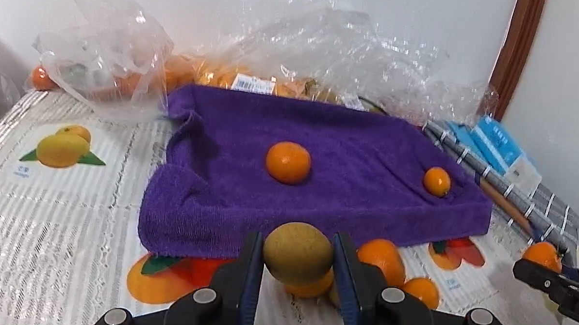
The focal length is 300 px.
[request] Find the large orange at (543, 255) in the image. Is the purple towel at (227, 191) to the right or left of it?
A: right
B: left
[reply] B
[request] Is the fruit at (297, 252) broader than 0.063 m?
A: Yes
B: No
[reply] B
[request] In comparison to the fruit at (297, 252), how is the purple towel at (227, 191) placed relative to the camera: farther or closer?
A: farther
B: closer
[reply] A
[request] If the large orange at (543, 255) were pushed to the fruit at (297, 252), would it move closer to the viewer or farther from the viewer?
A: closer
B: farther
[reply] A
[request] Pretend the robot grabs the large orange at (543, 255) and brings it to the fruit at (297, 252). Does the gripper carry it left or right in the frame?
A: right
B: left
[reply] B
